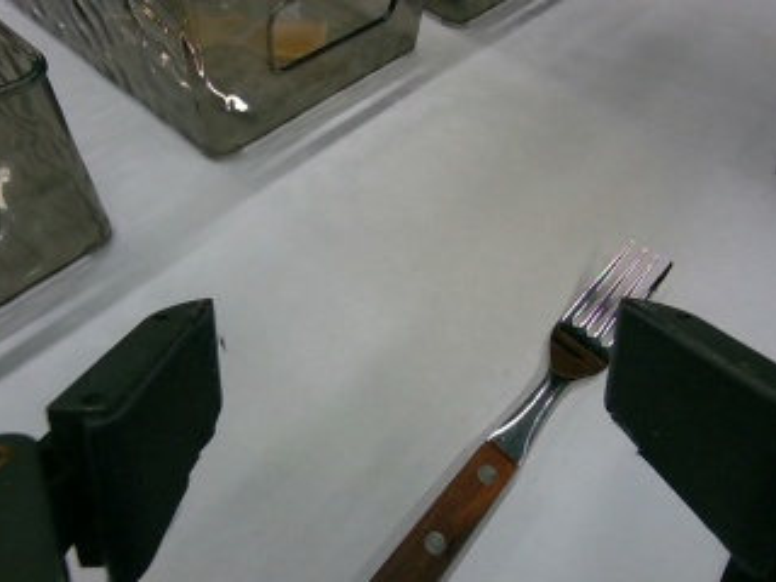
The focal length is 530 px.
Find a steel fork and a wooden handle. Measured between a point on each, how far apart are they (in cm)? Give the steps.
Steel fork: pixel (454, 522), depth ≈ 15.7 cm
Wooden handle: pixel (432, 551), depth ≈ 15.3 cm
Offset across the image ≈ 1.0 cm
Depth offset = 15.7 - 15.3 = 0.4 cm
Straight-line distance = √(offset across the image² + depth offset²) = √(1.0² + 0.4²) = 1.1 cm
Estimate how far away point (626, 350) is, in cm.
9.2
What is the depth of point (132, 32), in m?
0.219
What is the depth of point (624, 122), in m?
0.290
